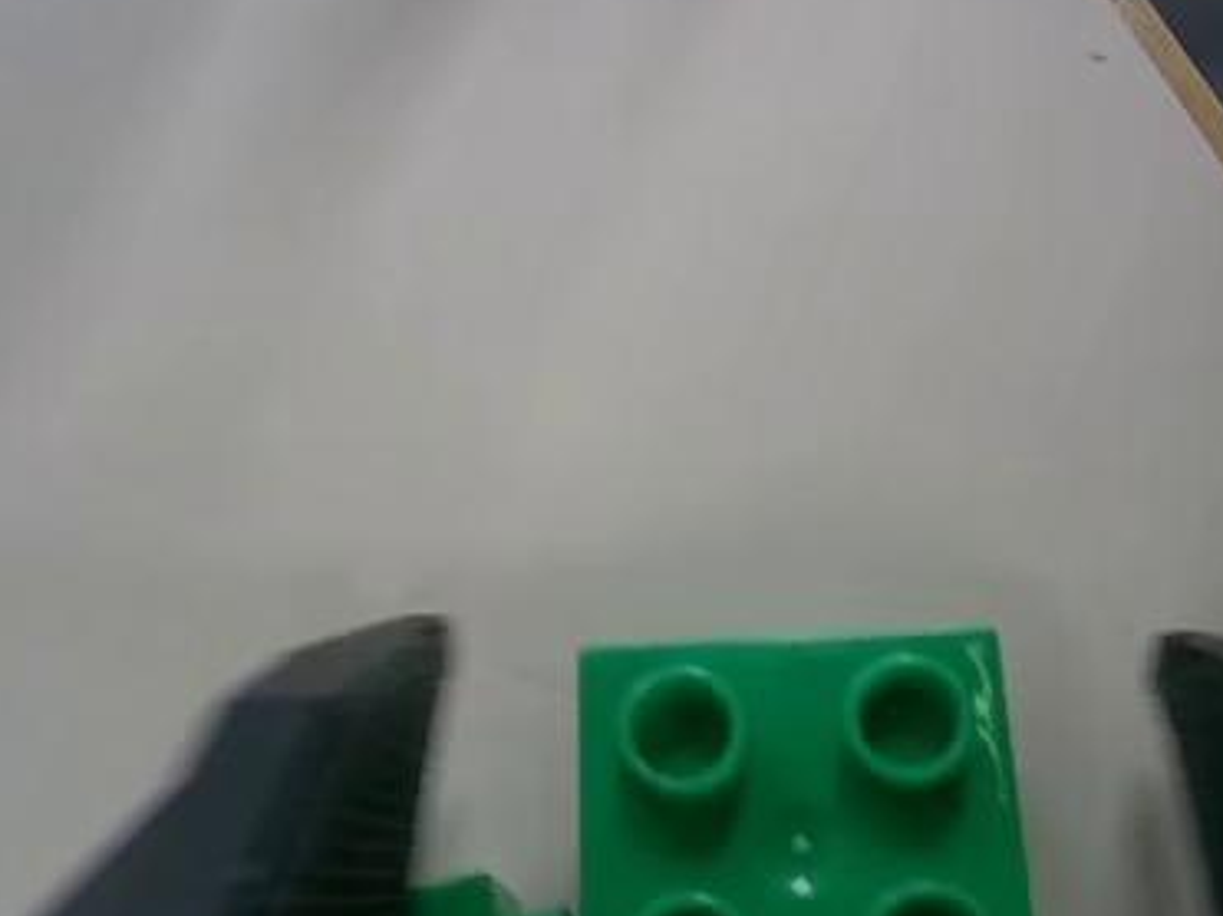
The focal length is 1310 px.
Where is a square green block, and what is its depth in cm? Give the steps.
Location: (802, 855)
Opposite edges: (582, 872), (1023, 851)
Size in the image = sqrt((1023 - 582)^2 + (872 - 851)^2) = 441 px
Real size: about 3.0 cm
Depth = focal length * real size / size in the image = 1310 * 3.0 / 441 = 8.9 cm
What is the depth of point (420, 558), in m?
0.117
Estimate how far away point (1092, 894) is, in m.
0.101
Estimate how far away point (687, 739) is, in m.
0.093
